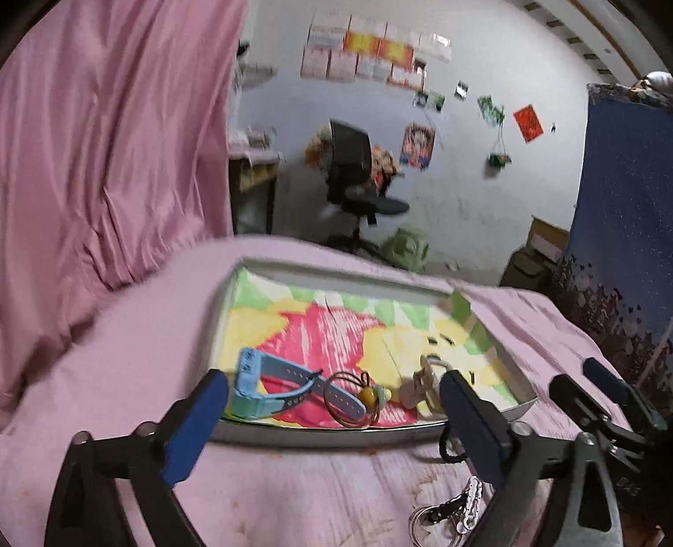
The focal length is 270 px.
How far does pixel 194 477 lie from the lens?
0.118 metres

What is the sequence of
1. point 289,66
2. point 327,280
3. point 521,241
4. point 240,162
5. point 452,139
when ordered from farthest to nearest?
1. point 521,241
2. point 452,139
3. point 289,66
4. point 240,162
5. point 327,280

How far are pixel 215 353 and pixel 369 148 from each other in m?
1.974

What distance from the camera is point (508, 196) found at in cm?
208.3

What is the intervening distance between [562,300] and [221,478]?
152.1 cm

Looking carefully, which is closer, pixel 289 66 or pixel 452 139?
pixel 289 66

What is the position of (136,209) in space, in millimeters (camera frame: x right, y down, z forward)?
(-552, -191, 589)

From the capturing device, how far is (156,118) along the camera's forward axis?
2.052ft

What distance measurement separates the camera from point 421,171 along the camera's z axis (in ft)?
6.572

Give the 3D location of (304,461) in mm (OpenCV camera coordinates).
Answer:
(-23, 131, 156)

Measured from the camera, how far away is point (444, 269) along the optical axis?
2237mm

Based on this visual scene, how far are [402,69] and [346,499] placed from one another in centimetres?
239.1

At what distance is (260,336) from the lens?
26.7 centimetres

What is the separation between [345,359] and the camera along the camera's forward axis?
271 millimetres

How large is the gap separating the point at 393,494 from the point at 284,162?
209.1 cm

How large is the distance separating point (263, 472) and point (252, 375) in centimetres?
6.9

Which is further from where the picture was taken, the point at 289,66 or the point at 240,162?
the point at 289,66

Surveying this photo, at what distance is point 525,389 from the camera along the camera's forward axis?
0.819ft

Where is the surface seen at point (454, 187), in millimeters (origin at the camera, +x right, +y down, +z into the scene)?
(993, -743, 2058)

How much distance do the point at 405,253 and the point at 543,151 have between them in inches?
73.55

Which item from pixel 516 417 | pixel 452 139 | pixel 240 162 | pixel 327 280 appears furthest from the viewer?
pixel 452 139

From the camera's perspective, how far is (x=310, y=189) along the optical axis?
2027 millimetres

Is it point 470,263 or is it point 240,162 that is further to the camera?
point 470,263
